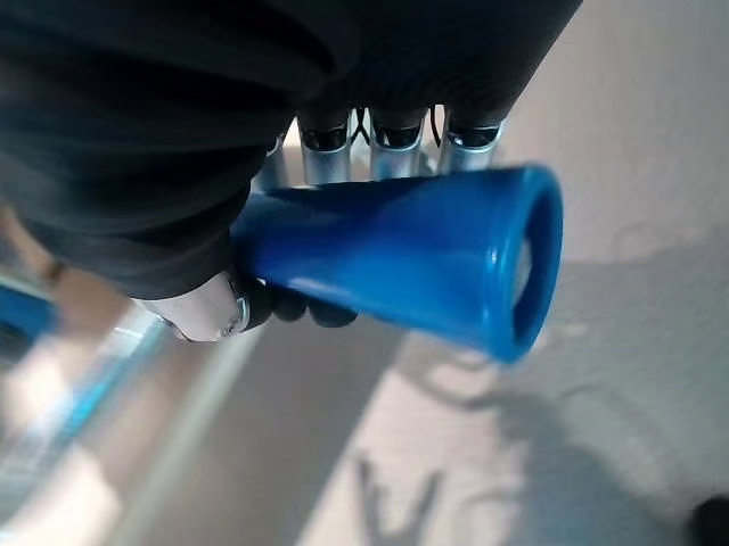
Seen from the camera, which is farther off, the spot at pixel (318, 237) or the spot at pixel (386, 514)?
The spot at pixel (386, 514).
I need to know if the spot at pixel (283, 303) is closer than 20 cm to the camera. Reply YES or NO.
YES.
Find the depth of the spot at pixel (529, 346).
Approx. 8.1 cm.
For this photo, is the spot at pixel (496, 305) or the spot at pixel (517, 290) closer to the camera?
The spot at pixel (496, 305).
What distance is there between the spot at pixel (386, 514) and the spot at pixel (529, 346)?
Approx. 38.6 cm.
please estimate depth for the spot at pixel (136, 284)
Approx. 6.9 cm.
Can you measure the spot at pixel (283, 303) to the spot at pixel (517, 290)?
Approx. 7.7 cm.
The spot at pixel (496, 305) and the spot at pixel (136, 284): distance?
Approx. 6.6 cm.
